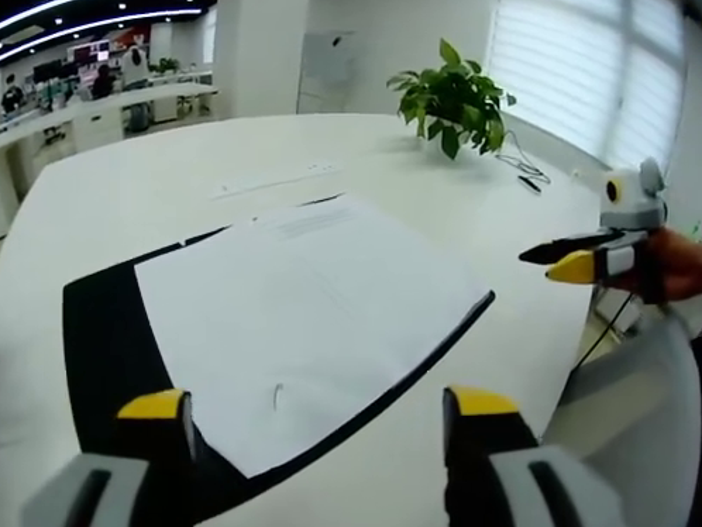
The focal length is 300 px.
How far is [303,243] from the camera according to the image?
389mm

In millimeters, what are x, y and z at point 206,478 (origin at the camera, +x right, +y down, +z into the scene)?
(-101, 161, 157)

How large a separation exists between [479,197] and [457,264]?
1.108ft

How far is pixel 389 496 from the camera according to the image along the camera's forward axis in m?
0.174

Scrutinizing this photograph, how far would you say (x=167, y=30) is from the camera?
14.397 ft

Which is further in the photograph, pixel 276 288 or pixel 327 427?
pixel 276 288

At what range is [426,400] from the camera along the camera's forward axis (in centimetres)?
24.8

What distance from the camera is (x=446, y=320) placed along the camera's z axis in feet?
1.039

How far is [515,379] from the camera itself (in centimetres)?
27.6

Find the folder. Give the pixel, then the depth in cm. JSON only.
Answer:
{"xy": [288, 316], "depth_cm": 29.3}

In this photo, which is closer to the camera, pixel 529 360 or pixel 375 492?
pixel 375 492

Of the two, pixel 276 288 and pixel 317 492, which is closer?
pixel 317 492

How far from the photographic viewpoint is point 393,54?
2393 millimetres

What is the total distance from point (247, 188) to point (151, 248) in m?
0.227

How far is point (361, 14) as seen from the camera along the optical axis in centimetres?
238.8

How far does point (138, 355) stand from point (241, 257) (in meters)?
0.175

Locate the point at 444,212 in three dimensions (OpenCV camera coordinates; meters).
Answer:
(0.188, -0.101, 0.566)

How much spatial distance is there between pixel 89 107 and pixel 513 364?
280.6 cm
